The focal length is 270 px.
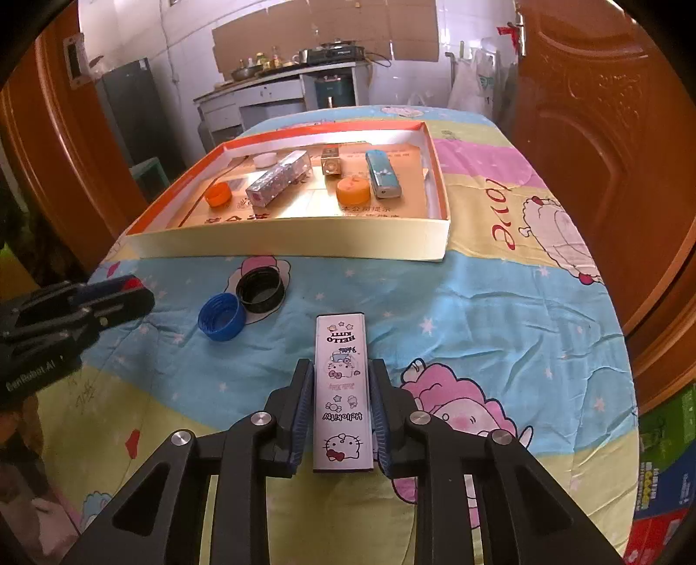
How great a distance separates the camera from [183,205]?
0.898 ft

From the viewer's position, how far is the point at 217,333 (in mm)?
143

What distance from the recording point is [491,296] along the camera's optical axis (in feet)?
0.47

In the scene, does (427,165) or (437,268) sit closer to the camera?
(437,268)

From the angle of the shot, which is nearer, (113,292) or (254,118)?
(113,292)

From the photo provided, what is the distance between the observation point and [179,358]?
14.6 centimetres

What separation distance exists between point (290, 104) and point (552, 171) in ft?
5.87

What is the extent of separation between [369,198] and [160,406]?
222mm

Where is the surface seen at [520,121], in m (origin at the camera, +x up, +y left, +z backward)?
(0.614, -0.618, -0.627)

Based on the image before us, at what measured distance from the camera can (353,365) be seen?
0.395ft

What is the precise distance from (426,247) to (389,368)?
7.8cm

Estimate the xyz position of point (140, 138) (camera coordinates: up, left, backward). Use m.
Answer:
(1.453, 1.852, -1.594)

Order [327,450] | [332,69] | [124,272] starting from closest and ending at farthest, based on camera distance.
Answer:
[327,450] < [124,272] < [332,69]

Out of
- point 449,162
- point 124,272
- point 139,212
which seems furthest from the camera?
point 139,212

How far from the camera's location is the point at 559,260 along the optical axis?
15.5 cm

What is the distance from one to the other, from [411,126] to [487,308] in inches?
10.28

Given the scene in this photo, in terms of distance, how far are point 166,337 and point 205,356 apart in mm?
44

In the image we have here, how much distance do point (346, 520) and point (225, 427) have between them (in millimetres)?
75

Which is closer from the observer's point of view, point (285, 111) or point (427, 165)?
point (427, 165)

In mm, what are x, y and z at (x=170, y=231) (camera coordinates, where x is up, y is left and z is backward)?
(55, 144, -185)

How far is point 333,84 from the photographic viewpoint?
4.210 ft

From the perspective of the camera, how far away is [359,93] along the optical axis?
4.240ft

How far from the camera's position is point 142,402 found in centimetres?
12.8
